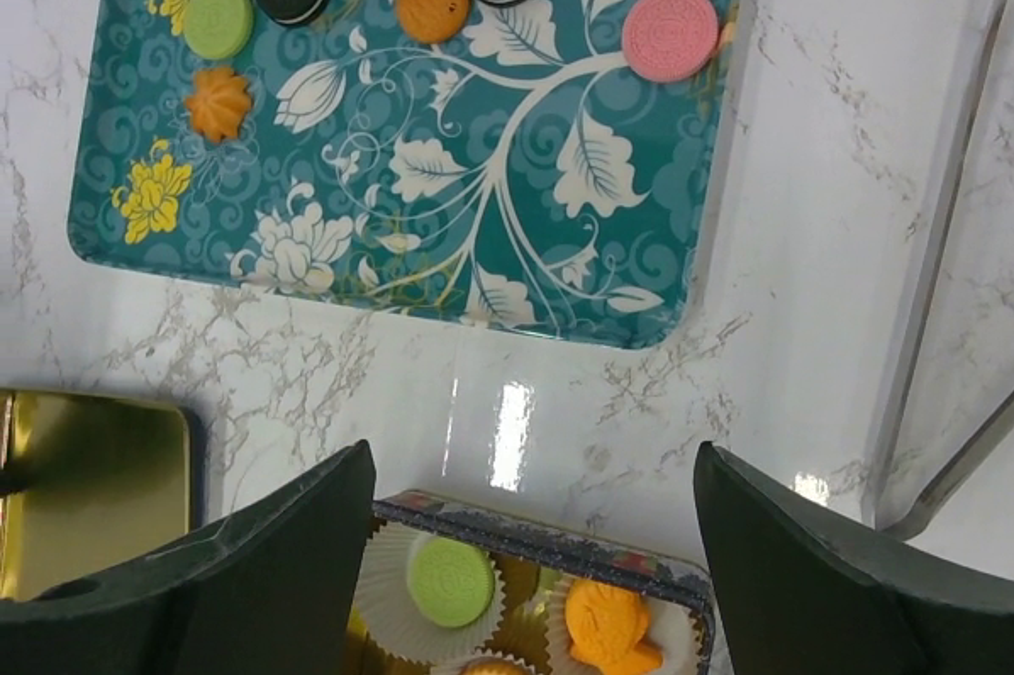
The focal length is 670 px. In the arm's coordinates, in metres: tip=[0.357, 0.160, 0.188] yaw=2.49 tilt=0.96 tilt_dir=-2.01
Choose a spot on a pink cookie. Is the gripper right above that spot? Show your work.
Pink cookie: pixel (672, 29)
Where the gripper would land: (643, 438)
Offset right in the picture ≈ 0.020 m
Offset up in the picture ≈ 0.189 m
Picture right, in the arm's axes = (cos(yaw), sin(yaw)) = (cos(2.49), sin(2.49)) = (-0.795, 0.606)
Picture up, in the arm's axes = (-sin(yaw), cos(yaw)) = (-0.606, -0.795)
Move = offset right * picture right + offset up * picture up = 0.020 * (-0.795, 0.606) + 0.189 * (-0.606, -0.795) = (-0.130, -0.138) m
Goal = tip + move = (0.357, 0.160) + (-0.130, -0.138) = (0.227, 0.022) m
Length of the move = sqrt((-0.130)^2 + (-0.138)^2) = 0.190 m
Lined up (within 0.02 m)? 0.190 >= 0.02, so no
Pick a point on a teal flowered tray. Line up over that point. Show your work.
Teal flowered tray: pixel (495, 178)
Where the gripper would land: (643, 438)
Offset right in the picture ≈ -0.070 m
Offset up in the picture ≈ 0.130 m
Picture right, in the arm's axes = (cos(yaw), sin(yaw)) = (cos(2.49), sin(2.49)) = (-0.795, 0.606)
Picture up, in the arm's axes = (-sin(yaw), cos(yaw)) = (-0.606, -0.795)
Move = offset right * picture right + offset up * picture up = -0.070 * (-0.795, 0.606) + 0.130 * (-0.606, -0.795) = (-0.023, -0.146) m
Goal = tip + move = (0.357, 0.160) + (-0.023, -0.146) = (0.334, 0.014) m
Length of the move = sqrt((-0.023)^2 + (-0.146)^2) = 0.148 m
Lined up to begin with (within 0.02 m)? 0.148 >= 0.02, so no
